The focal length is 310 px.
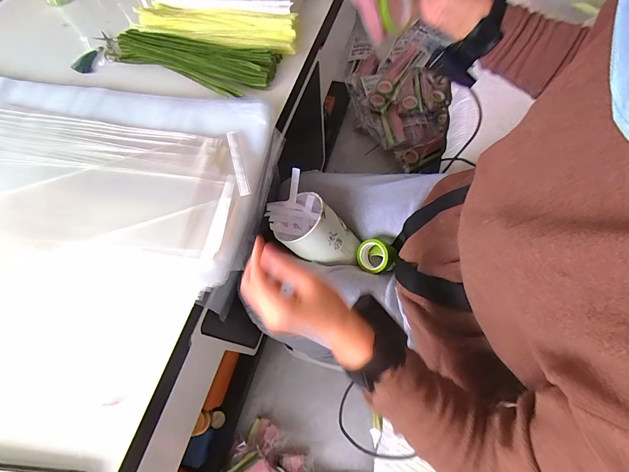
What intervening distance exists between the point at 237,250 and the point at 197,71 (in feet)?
1.19

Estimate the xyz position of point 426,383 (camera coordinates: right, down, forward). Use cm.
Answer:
(10.4, 13.7, 29.1)

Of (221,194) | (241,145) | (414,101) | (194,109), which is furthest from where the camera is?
(414,101)

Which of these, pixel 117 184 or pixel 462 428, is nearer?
pixel 462 428

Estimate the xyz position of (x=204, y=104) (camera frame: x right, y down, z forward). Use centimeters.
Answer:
(-19.0, -22.7, 53.0)

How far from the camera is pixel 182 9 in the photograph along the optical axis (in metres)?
0.61

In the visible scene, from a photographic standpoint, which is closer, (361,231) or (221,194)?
(221,194)

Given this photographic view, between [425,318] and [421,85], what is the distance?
1037mm

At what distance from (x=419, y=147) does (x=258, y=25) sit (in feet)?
2.34

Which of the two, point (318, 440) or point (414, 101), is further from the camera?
point (414, 101)

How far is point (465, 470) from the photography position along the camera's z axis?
10.62 inches

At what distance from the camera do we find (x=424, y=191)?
0.55m

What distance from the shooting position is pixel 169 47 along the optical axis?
56.6 centimetres

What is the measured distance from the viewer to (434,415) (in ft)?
0.93

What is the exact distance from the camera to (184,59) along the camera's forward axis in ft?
1.84

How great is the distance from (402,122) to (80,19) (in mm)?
985

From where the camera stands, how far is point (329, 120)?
112.1 cm

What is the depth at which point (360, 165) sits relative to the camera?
3.739 ft

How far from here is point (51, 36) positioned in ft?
2.51

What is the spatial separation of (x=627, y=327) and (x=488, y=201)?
0.17m

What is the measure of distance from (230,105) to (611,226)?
1.651 ft

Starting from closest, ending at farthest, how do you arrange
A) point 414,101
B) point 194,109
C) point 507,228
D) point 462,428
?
point 507,228
point 462,428
point 194,109
point 414,101

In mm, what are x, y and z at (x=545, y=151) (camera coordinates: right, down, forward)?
(190, -70, 253)
